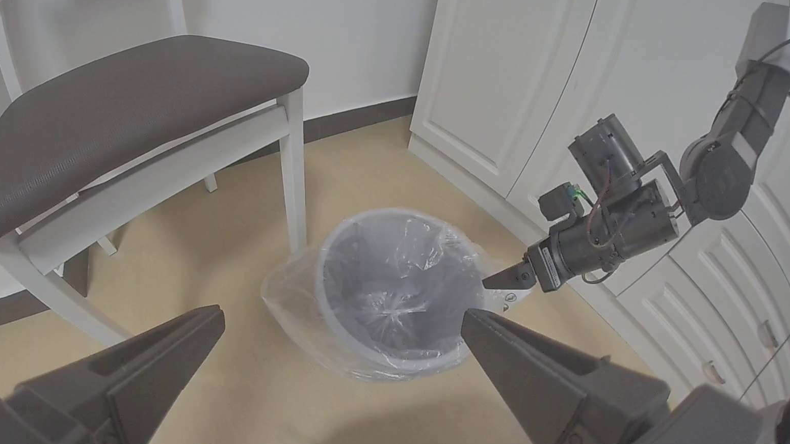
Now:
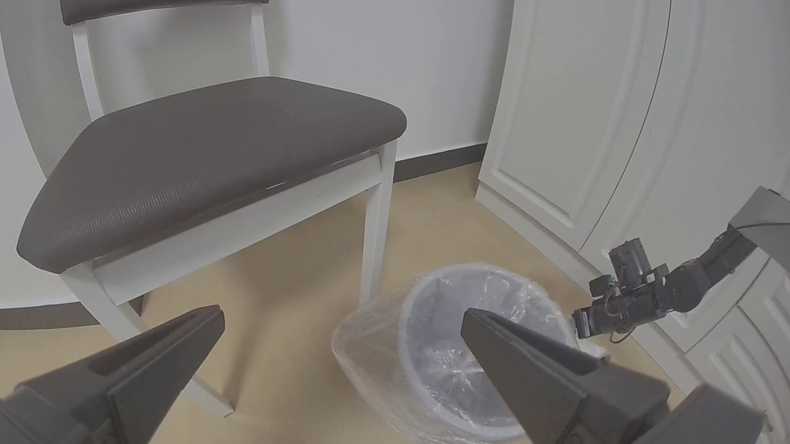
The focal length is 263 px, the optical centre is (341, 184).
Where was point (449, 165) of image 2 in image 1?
[382, 118]
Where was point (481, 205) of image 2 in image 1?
[414, 156]
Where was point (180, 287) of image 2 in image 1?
[120, 260]
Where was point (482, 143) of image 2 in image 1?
[413, 96]
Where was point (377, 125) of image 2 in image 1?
[281, 74]
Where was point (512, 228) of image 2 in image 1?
[442, 177]
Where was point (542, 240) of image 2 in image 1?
[470, 186]
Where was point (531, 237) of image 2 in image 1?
[460, 184]
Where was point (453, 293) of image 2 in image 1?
[372, 235]
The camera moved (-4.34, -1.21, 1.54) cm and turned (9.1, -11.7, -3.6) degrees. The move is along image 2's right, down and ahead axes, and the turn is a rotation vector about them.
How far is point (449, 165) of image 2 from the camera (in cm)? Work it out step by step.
Same point in image 1: (382, 118)
Lens distortion: small
Without the rotation = (382, 118) rotated by (-9.1, 11.7, 3.6) degrees = (441, 163)
Parallax in x = 441 - 449 = -8 px, too small to triangulate
Depth: about 107.7 cm
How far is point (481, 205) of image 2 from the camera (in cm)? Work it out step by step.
Same point in image 1: (414, 156)
Lens distortion: too large to triangulate
Depth: about 86.5 cm
